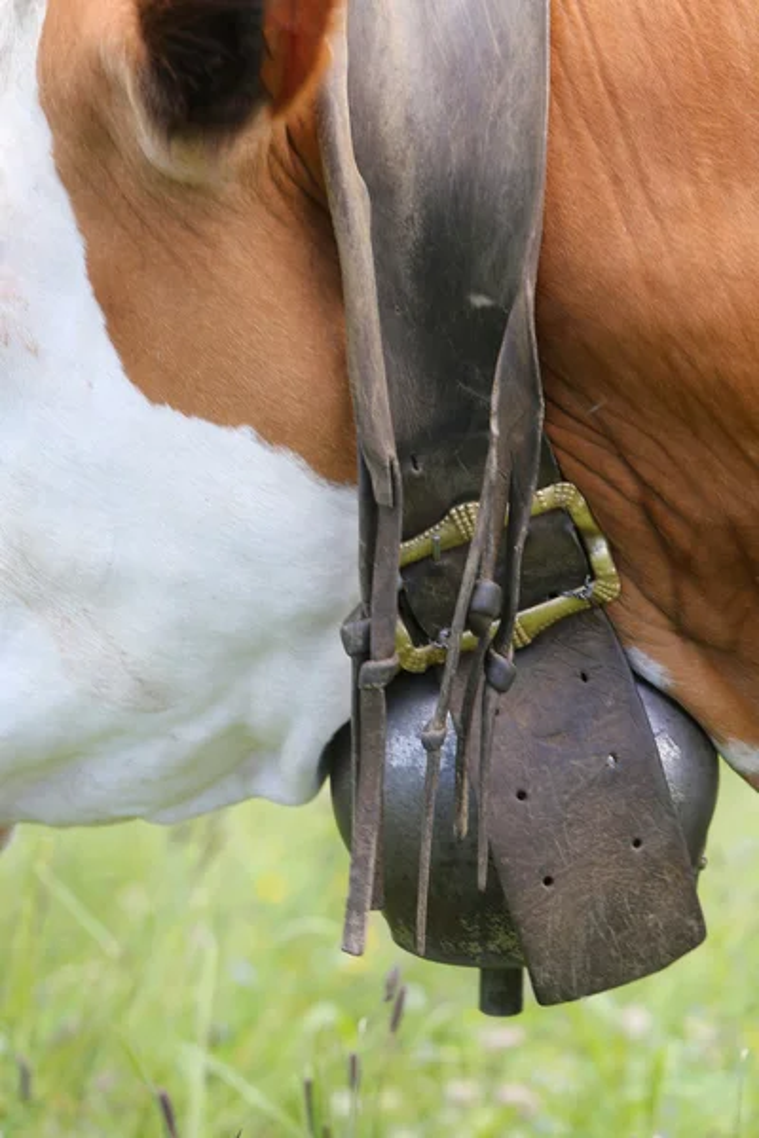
The estimate for the length of the metal buckle near (528, 617) is 0.11 metres.
A string stretched from the metal bell near (458, 858) to the metal buckle near (528, 617) would measure 0.13 metres.
Looking through the camera, the metal bell near (458, 858) is about 1.37 metres away.
The estimated depth of the metal buckle near (528, 617) from the camera is 1.33 metres.
